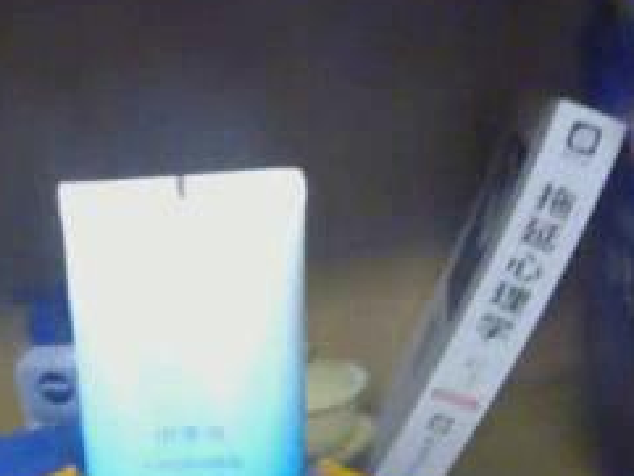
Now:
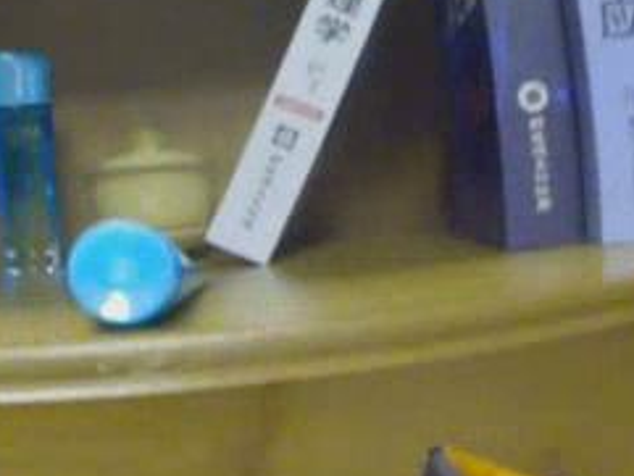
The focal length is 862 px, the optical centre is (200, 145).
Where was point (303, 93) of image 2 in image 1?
[460, 386]
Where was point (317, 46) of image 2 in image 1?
[477, 343]
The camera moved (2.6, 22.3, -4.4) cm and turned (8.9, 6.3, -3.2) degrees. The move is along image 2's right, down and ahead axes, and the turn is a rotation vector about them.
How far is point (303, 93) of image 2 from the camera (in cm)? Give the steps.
Match in image 1: (460, 386)
Lens distortion: too large to triangulate
Depth ≈ 41.0 cm
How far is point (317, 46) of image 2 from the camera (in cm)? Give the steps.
Match in image 1: (477, 343)
Lens distortion: too large to triangulate
Depth ≈ 41.0 cm
